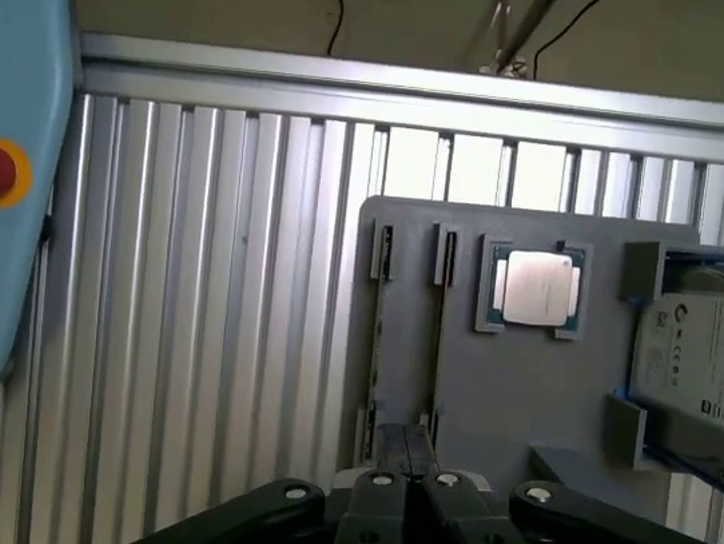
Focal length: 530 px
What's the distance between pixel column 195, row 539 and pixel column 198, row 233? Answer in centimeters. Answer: Roughly 26.1 cm.
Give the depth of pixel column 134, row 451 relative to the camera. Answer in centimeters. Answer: Roughly 32.5 cm.
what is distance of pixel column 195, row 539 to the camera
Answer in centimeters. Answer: Roughly 8.5 cm.
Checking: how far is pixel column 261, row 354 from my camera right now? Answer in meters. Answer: Roughly 0.327 m.
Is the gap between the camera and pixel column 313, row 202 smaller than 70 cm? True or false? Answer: True.
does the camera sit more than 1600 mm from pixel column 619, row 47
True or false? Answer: False.
